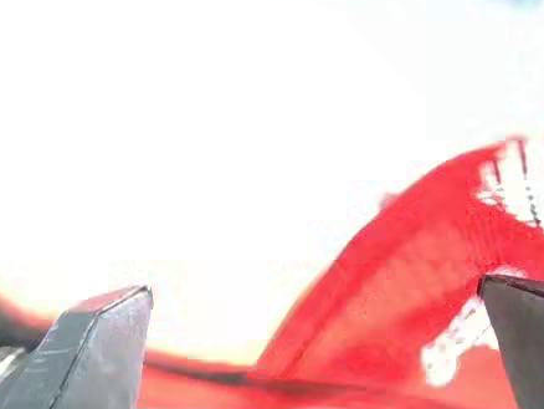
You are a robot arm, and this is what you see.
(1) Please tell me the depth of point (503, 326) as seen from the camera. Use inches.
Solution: The depth is 4.0 in.
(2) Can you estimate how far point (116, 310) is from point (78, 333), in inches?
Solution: I get 0.5 in.
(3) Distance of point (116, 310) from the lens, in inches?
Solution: 3.5 in.
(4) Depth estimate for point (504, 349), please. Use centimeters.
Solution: It's 10.2 cm away.
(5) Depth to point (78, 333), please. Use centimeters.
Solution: The depth is 7.5 cm.
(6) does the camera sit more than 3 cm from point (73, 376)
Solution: Yes.
